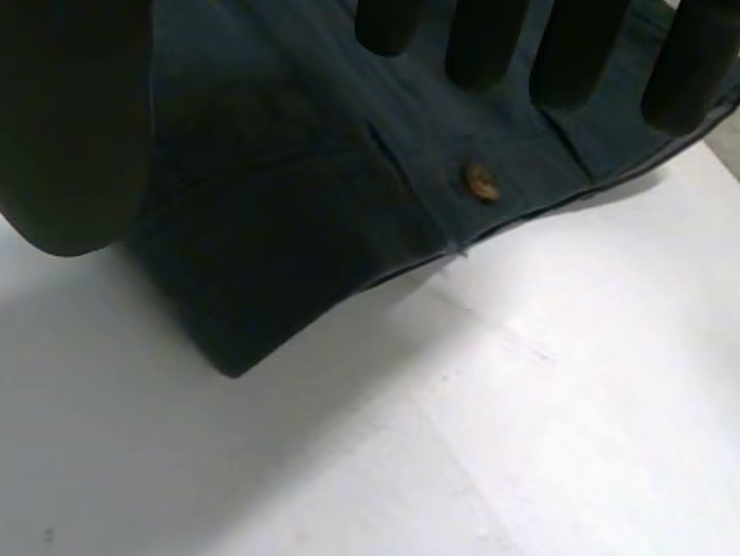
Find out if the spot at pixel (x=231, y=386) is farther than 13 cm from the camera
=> Yes
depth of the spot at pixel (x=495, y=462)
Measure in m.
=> Somewhere near 0.212 m.
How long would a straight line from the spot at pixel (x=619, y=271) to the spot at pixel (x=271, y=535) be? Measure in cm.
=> The distance is about 23.8 cm.
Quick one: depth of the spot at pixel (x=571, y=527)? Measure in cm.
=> 21.6 cm, roughly.
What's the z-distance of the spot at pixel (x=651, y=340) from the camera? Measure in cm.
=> About 31.8 cm from the camera.
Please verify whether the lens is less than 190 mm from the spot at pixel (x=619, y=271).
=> No
